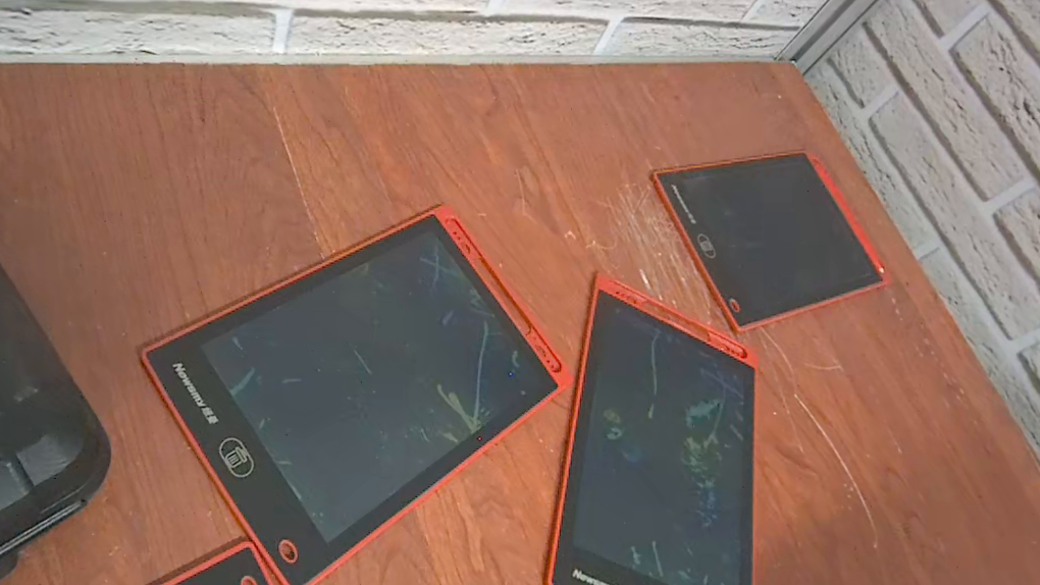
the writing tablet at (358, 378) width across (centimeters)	14.3
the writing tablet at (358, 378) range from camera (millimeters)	398
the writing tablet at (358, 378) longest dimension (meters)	0.217
